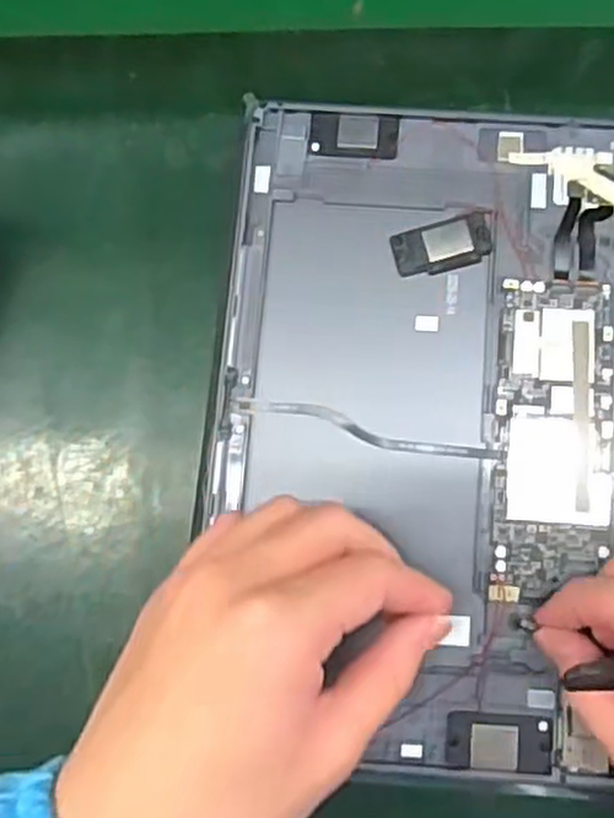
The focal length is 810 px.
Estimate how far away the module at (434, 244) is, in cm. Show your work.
Edges: (393, 260), (492, 233)
Physical span ~ 4.2 cm
Apparent span = sqrt((492 - 393)**2 + (260 - 233)**2) = 103 px
Distance from the camera = focal length * physical span / apparent span = 810 * 4.2 / 103 = 33.0 cm
